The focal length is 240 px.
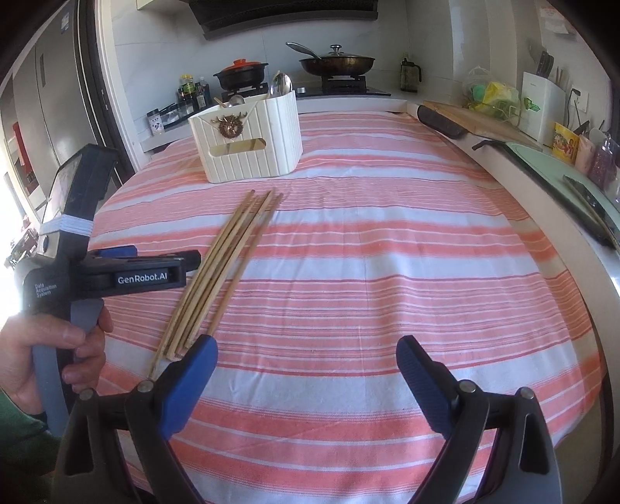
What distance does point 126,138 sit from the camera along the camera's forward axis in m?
0.63

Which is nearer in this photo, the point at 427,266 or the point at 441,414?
the point at 441,414

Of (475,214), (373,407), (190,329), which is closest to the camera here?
(373,407)

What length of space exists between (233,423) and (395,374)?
110 mm

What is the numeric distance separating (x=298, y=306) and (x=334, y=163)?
10.57 inches

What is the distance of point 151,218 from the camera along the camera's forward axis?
1.060 ft

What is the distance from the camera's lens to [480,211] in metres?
0.24

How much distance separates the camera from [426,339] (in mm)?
150

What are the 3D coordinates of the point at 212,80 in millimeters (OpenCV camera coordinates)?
(-523, -1047, 947)

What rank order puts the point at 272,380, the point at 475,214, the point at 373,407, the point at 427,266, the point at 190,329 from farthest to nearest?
1. the point at 475,214
2. the point at 427,266
3. the point at 190,329
4. the point at 272,380
5. the point at 373,407

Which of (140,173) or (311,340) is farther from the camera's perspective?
(140,173)

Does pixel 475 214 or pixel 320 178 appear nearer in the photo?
pixel 475 214

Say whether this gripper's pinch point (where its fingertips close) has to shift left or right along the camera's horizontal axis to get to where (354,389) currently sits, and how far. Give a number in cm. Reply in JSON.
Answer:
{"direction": "right", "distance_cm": 2.9}

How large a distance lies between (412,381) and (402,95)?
1.01 meters

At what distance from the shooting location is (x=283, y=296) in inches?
7.67

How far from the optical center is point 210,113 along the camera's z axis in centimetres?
27.3

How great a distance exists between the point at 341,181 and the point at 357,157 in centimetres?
9.0

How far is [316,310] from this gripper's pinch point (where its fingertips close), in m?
0.05

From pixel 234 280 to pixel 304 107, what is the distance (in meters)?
0.70

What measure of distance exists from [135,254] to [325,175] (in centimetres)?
27.9

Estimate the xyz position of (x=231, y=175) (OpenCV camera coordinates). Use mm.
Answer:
(-120, -150, 353)

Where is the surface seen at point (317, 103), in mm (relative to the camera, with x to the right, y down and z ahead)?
(36, -535, 642)

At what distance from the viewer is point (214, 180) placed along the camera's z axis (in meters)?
0.36

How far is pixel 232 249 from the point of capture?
239mm

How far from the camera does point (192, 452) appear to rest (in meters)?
0.11

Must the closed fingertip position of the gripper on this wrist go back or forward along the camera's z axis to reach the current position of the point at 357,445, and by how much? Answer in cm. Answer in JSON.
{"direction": "back", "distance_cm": 2.1}

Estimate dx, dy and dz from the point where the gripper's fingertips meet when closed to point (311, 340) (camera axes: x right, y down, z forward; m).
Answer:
(0.003, 0.015, 0.035)
